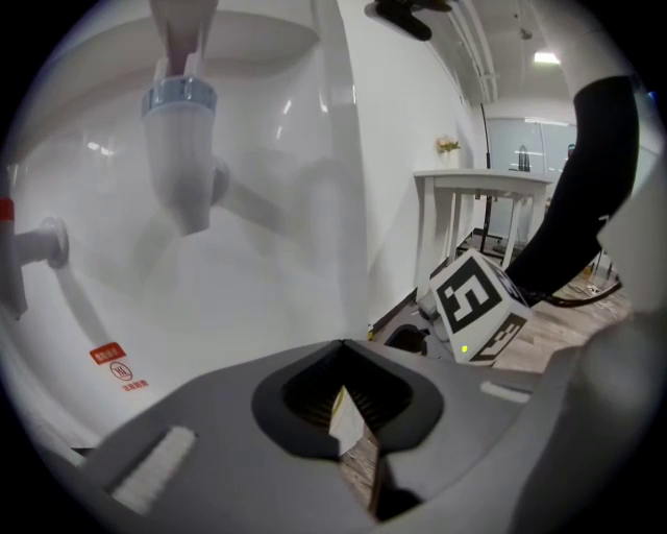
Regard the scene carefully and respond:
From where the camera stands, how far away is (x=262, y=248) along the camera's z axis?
93 mm

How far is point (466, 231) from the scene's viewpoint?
5.925ft

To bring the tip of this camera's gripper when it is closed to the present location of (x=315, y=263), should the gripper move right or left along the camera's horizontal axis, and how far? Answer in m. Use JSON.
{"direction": "left", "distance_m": 0.022}

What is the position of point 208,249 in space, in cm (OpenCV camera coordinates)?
(-7.1, -0.9, 7.5)

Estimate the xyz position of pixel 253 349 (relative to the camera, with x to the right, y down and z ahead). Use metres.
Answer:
(-0.061, 0.064, 0.102)

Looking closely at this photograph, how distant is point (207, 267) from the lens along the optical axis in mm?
76

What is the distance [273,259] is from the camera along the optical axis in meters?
0.098

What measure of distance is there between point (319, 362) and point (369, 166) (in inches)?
21.98

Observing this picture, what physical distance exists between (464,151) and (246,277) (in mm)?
2405

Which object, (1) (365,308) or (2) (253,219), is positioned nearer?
(2) (253,219)

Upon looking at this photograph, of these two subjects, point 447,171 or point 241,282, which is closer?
point 241,282

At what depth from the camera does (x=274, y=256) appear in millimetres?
98

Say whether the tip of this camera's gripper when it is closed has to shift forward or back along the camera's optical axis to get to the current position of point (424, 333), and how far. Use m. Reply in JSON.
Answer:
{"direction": "forward", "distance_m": 0.054}

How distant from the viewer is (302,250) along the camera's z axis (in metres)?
0.104

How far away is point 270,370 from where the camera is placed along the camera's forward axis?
65mm

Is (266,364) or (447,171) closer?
(266,364)

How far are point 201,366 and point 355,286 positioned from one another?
0.130 m

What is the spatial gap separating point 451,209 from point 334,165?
1540 millimetres

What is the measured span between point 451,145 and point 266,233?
1.255 metres

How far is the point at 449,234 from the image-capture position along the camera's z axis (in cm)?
124.7

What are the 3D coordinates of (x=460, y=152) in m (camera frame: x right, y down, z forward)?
(1.306, -1.174, 1.172)

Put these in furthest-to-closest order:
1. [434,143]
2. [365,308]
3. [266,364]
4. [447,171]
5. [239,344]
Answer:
1. [434,143]
2. [447,171]
3. [365,308]
4. [239,344]
5. [266,364]

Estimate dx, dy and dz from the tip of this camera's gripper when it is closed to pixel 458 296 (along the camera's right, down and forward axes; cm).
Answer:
(9.7, -2.6, 0.3)

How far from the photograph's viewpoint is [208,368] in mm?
83

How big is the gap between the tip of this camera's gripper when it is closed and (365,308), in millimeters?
31

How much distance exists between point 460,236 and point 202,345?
2.205 metres

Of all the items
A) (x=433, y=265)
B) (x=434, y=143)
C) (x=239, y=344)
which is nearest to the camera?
(x=239, y=344)
